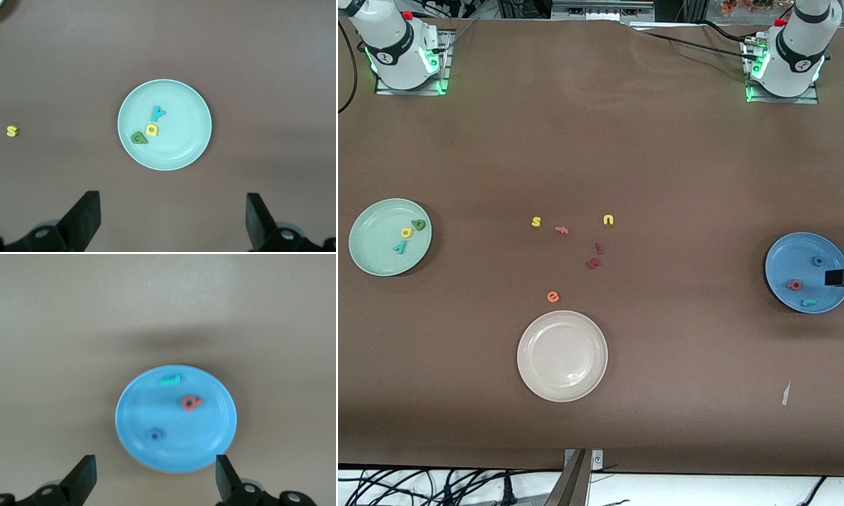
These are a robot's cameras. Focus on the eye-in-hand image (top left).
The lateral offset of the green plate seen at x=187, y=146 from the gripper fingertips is 0.4cm to the right.
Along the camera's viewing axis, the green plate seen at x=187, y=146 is 55.0cm out.
